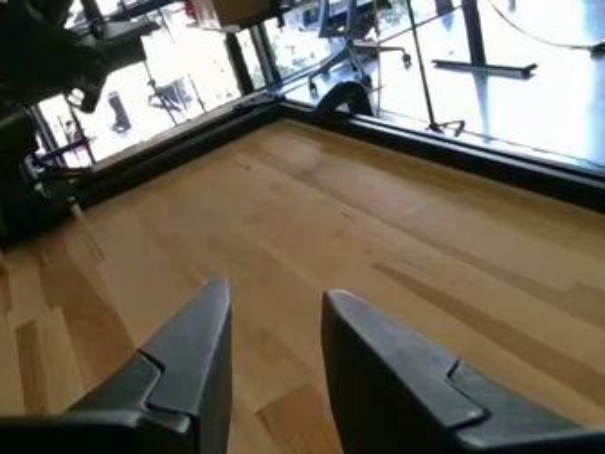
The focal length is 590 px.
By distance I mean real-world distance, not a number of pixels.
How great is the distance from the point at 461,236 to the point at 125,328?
10.59 inches

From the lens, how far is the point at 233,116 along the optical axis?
0.84 meters

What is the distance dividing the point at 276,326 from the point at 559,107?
8.482 feet

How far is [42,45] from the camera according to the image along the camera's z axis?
51.9cm

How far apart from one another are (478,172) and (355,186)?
4.36 inches

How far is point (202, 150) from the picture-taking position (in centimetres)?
78.5

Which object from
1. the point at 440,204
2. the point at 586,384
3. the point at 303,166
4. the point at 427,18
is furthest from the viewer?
the point at 427,18

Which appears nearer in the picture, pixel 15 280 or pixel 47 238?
pixel 15 280

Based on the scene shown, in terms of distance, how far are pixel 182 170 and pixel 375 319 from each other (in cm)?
68.9

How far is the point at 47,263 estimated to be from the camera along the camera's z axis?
610mm

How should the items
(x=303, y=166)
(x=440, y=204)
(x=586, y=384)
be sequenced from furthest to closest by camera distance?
(x=303, y=166) → (x=440, y=204) → (x=586, y=384)

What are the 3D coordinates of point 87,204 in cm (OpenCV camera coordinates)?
(-27.8, -2.9, 72.9)

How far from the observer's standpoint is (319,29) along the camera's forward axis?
342.9 centimetres

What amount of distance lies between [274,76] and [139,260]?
305.0 centimetres

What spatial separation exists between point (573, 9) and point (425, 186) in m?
3.81

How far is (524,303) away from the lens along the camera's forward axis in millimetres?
371

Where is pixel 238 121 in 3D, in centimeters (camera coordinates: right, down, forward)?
(-9.1, -14.7, 80.9)

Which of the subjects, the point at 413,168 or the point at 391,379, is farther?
the point at 413,168

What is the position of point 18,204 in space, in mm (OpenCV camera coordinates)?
(-347, -27, 681)

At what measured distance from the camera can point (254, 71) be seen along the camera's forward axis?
343.2 centimetres

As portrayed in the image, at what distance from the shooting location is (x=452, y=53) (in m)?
3.60

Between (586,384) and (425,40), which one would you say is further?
(425,40)

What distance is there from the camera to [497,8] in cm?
401.3
